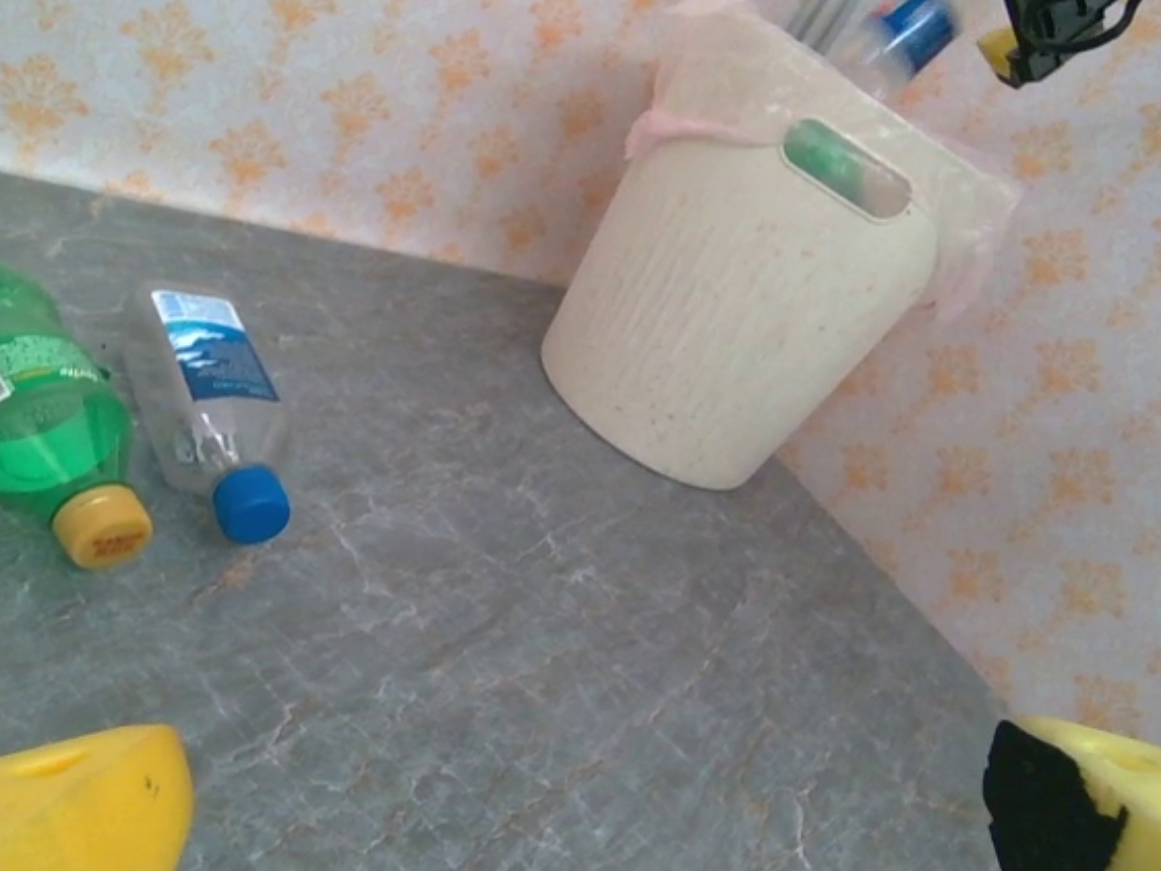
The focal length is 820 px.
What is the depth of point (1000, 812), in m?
0.091
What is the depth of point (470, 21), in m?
0.653
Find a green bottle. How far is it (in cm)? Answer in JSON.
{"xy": [32, 414], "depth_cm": 30.9}
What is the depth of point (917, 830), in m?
0.472
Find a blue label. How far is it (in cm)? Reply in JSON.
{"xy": [205, 336], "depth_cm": 39.4}
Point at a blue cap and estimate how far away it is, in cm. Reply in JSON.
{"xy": [253, 512], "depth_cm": 35.0}
